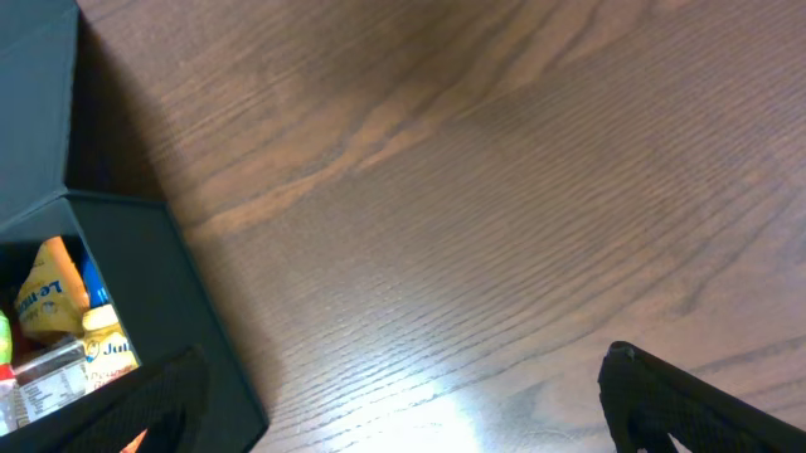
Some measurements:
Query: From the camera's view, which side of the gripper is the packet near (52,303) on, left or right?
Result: Left
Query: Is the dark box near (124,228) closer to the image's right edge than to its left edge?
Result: No
